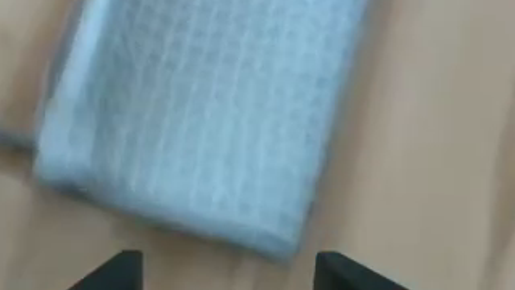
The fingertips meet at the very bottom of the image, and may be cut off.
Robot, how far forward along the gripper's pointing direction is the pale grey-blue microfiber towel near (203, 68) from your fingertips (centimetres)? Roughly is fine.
11

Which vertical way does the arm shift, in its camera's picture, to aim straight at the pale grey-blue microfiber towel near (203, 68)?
up

